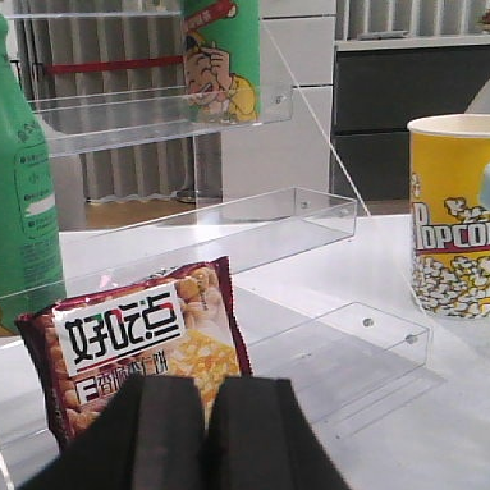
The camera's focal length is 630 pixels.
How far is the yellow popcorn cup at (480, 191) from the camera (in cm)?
60.5
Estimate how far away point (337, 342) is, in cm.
56.5
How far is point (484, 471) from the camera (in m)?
0.394
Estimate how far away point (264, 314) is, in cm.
62.9
